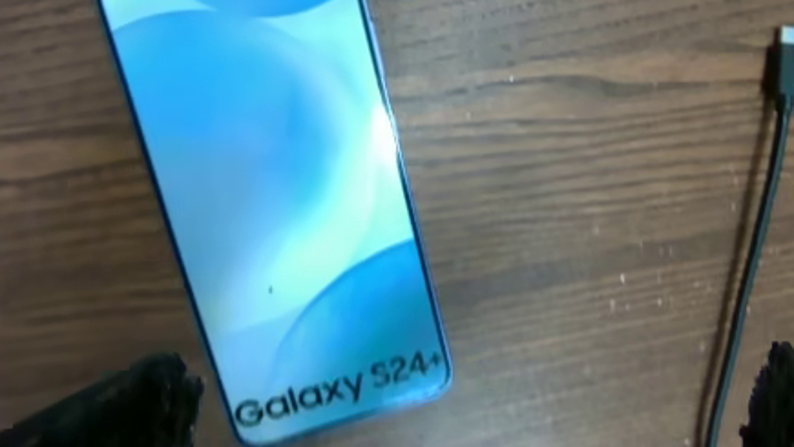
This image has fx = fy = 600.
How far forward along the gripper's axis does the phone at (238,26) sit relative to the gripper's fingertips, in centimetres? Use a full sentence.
The gripper's remaining advance to be level with the phone at (238,26) is 11 centimetres.
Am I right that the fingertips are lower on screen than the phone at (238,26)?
Yes.
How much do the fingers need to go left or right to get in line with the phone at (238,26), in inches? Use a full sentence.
The side-to-side move that centers the gripper on the phone at (238,26) is 3 inches left.
